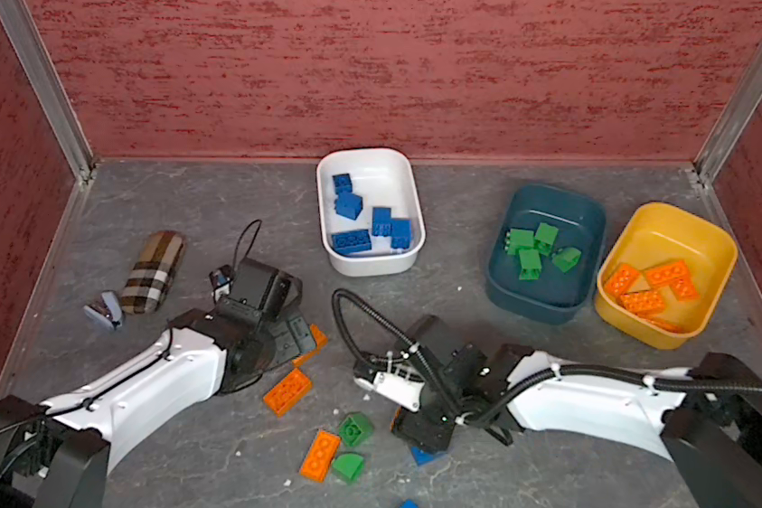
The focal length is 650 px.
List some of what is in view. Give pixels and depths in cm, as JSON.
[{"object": "small grey clip object", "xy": [107, 313], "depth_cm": 100.9}, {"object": "plaid brown cylinder", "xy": [166, 249], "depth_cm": 106.8}]
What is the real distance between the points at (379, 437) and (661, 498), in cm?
37.7
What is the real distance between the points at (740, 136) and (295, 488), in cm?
97.1
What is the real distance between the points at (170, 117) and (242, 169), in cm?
16.0
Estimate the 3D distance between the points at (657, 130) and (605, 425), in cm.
81.1
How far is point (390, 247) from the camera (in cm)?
110.8
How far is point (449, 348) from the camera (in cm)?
72.2
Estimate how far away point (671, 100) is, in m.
1.16
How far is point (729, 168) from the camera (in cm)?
121.7
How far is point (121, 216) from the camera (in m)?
1.17
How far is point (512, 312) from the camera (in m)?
1.03
